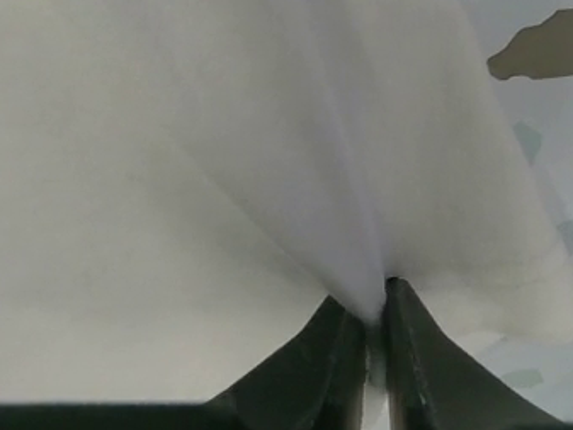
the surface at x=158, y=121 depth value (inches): 4.9
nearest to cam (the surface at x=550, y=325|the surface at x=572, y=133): surface at x=572, y=133
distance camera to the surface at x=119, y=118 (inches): 4.8
